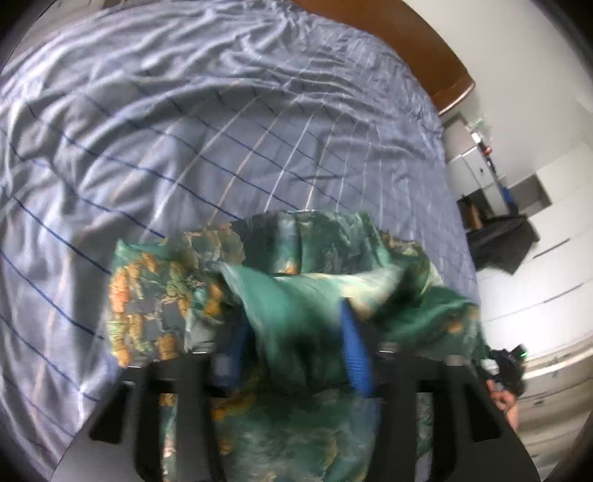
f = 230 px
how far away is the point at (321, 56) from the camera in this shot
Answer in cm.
62.9 cm

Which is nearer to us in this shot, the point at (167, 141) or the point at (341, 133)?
the point at (167, 141)

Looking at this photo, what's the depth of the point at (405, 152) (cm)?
61.8 cm

